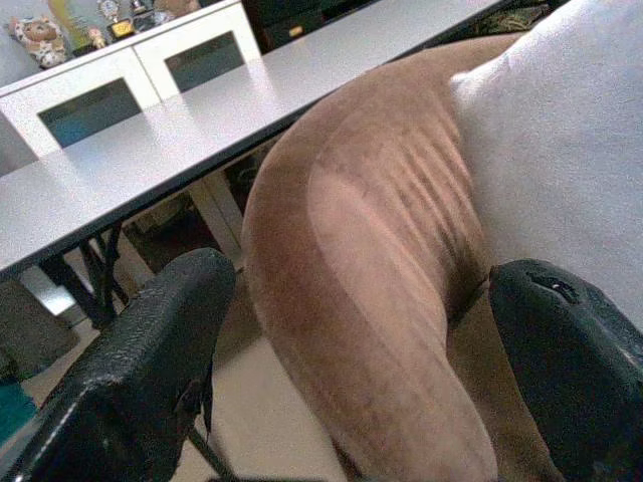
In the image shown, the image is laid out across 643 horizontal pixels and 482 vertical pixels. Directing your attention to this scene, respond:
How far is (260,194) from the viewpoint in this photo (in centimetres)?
53.2

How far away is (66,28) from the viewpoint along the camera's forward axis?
1.21 m

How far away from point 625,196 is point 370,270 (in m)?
0.26

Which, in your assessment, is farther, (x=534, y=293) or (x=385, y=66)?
(x=385, y=66)

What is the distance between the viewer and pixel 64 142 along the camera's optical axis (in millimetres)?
1064

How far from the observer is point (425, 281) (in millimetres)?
598

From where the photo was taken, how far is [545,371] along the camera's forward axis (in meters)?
0.08

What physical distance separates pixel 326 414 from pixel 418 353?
0.348 feet

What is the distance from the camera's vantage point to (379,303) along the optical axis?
42.1 cm

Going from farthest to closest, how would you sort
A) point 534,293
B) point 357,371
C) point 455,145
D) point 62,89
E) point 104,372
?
point 62,89 → point 455,145 → point 357,371 → point 534,293 → point 104,372

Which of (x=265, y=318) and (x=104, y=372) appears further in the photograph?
(x=265, y=318)

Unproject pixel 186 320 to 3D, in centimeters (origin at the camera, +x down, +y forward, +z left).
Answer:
(1.5, 7.4, 2.6)

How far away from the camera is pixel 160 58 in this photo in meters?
1.13

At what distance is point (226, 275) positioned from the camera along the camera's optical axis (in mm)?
94

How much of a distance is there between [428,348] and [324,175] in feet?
0.83

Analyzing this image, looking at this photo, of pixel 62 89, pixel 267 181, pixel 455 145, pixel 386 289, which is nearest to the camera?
pixel 386 289

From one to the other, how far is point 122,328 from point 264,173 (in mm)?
510

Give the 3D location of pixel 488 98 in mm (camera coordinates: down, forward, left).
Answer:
(-120, 345, -136)

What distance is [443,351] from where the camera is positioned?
0.47 m

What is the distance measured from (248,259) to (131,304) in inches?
16.07

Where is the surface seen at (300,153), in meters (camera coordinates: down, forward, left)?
(-0.120, 0.565, 0.037)
